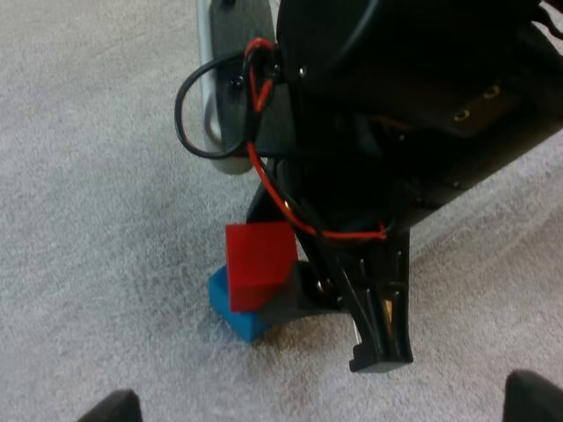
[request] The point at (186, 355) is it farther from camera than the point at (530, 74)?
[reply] yep
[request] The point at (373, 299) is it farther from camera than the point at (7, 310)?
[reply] nope
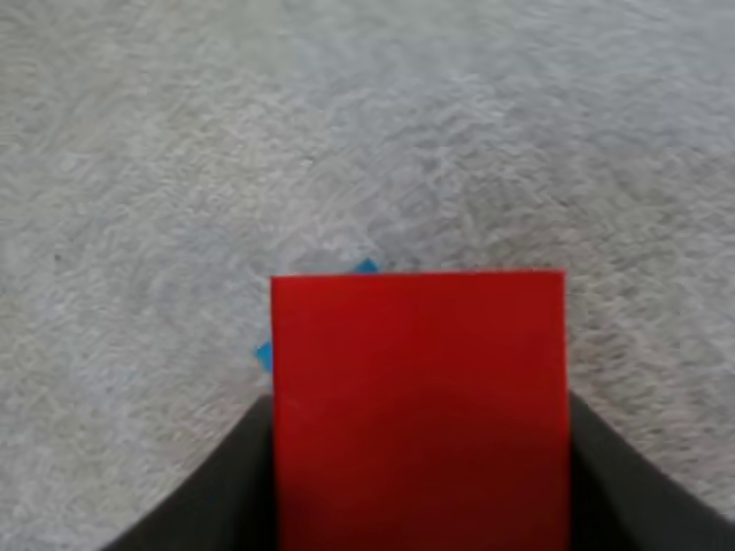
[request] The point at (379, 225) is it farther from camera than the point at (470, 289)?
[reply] yep
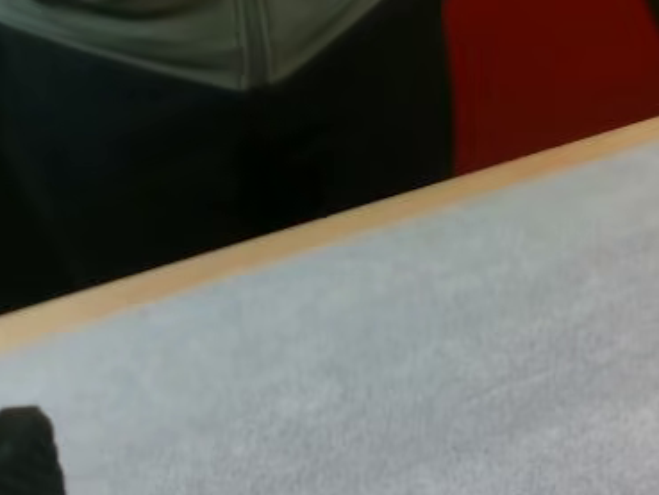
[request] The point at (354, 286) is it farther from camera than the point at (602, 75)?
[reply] nope
